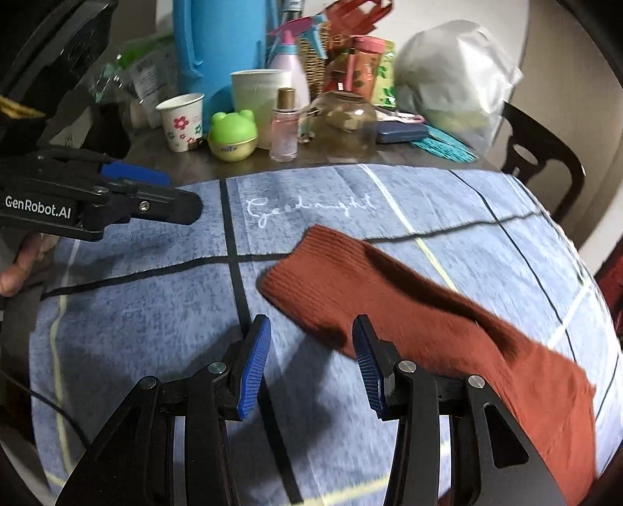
Operator: Need to know the nearer one: the rust-red knit sweater seen at [428, 323] or point [254, 423].
Robot: point [254, 423]
Operator: the blue checked cloth seen at [156, 304] further than 20 centimeters from cam
Answer yes or no.
Robot: no
Operator: From point [375, 160], how far is the rust-red knit sweater seen at [428, 323]?
Robot: 25.1 centimeters
Operator: How far is point [375, 160] from where the picture was taken?
Robot: 30.7 centimeters
Operator: Next, the distance between the blue checked cloth seen at [156, 304] and point [461, 247].
Robot: 25.5 centimeters
Operator: what is distance of point [151, 187] to the camera
Robot: 9.3 centimeters
